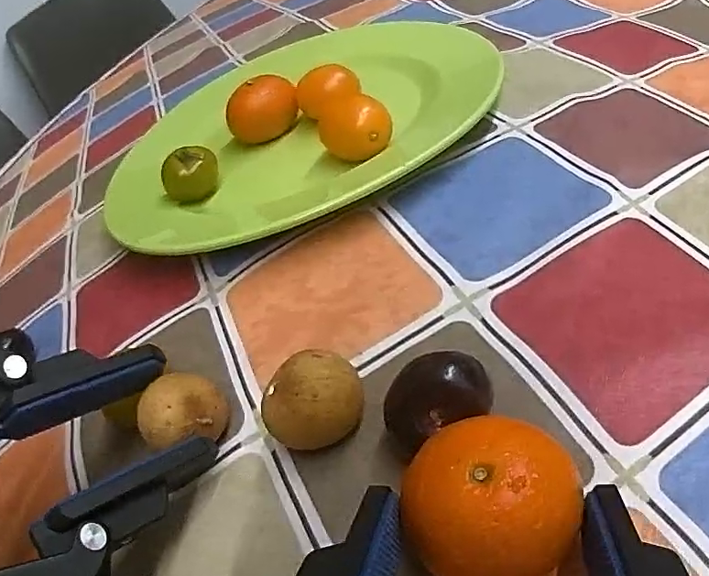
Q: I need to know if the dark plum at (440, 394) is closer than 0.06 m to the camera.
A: No.
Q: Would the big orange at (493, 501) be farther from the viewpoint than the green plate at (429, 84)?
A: No.
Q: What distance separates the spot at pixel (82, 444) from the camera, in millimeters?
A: Approx. 190 mm.
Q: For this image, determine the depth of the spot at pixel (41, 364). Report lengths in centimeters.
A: Approx. 14.4 cm.
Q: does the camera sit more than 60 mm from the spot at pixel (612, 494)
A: Yes.
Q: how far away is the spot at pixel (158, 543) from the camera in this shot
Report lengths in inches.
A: Approx. 6.0 in.
